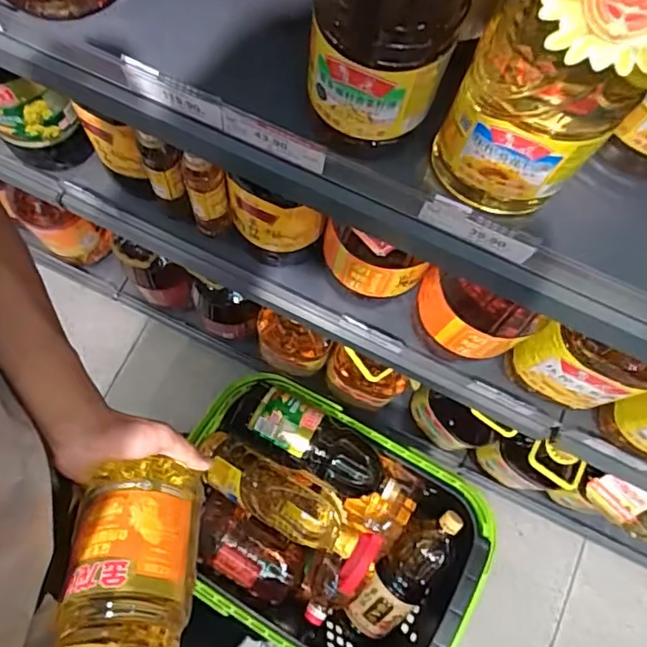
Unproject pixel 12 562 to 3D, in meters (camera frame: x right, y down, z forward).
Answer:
(-0.229, 0.176, 0.384)

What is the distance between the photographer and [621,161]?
0.54 m

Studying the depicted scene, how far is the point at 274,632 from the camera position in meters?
0.84

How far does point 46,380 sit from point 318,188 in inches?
11.54

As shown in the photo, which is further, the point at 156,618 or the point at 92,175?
the point at 92,175

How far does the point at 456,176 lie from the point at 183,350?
3.476 ft

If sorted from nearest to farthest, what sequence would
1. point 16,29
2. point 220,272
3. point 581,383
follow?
1. point 16,29
2. point 581,383
3. point 220,272

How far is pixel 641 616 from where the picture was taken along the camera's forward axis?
1328 millimetres

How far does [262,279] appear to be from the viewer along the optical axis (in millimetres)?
873

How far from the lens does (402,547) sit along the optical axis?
925 millimetres

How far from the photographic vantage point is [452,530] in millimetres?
899

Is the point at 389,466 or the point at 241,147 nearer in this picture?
the point at 241,147

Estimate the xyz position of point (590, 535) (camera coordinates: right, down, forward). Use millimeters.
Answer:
(583, 468, 1227)

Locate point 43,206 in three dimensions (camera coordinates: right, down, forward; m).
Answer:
(-0.547, -0.227, 1.038)

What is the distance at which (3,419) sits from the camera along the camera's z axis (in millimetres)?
390

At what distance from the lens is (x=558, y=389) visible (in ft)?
2.56

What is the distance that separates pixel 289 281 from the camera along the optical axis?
88.6 centimetres

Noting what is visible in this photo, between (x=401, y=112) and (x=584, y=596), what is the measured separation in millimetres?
1388

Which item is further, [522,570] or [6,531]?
[522,570]

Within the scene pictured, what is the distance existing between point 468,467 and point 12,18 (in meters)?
1.13

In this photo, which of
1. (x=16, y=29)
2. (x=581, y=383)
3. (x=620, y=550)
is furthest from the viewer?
(x=620, y=550)

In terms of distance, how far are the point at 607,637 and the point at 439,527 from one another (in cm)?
77.7

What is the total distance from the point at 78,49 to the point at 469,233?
0.39 m
